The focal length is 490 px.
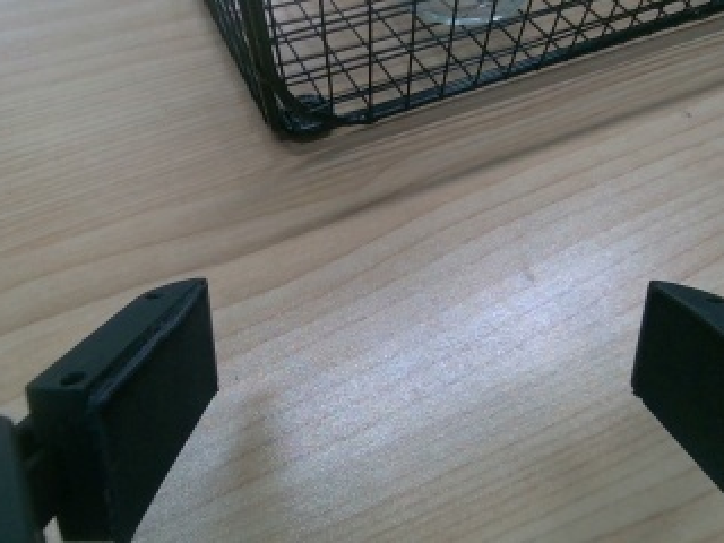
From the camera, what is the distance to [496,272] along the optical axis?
0.449 feet

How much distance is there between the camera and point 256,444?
11.5cm

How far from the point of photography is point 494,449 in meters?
0.112

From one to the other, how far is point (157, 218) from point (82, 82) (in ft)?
0.249

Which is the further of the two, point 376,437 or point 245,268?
point 245,268

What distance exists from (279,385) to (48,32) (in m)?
0.182

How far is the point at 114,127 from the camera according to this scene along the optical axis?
0.564 feet

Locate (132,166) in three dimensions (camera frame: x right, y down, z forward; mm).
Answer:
(-74, -34, 162)

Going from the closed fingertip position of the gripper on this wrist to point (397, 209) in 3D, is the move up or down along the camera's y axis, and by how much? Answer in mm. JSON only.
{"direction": "up", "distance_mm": 26}

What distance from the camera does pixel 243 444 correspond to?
115mm

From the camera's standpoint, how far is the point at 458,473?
11.0 centimetres

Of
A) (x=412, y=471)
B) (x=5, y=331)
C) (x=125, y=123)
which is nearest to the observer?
(x=412, y=471)

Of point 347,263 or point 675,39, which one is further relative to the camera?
point 675,39

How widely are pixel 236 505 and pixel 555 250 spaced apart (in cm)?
10.6

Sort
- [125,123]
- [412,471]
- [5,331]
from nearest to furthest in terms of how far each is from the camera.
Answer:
[412,471] → [5,331] → [125,123]

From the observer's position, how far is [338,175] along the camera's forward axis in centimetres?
15.8

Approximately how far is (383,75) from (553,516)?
0.150 metres

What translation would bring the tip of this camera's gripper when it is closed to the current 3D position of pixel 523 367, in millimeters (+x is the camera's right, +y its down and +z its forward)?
(27, 17, 9)

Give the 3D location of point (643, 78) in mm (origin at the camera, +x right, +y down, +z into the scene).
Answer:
(105, -72, 178)

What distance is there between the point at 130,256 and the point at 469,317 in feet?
0.321

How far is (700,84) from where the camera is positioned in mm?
175

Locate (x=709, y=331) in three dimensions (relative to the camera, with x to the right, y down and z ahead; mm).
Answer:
(48, 8, 66)

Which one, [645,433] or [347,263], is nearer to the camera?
[645,433]

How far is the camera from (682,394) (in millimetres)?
73

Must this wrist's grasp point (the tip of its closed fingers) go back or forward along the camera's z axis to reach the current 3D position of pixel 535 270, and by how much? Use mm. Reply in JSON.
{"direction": "forward", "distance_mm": 24}

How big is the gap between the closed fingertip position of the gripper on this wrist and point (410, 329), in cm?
1.8

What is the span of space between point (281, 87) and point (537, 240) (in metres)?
0.085
